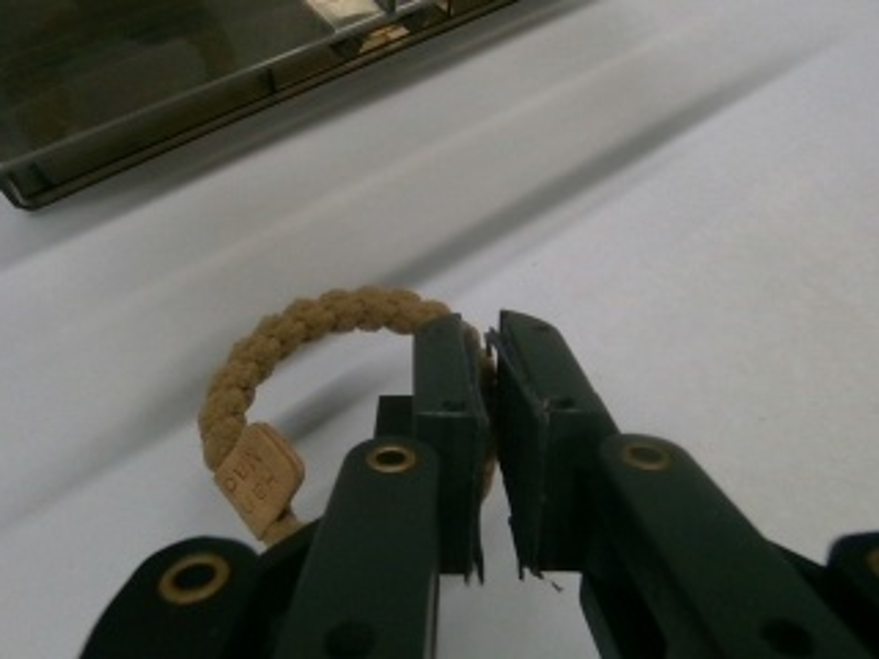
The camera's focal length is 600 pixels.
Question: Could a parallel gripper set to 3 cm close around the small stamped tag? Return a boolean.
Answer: true

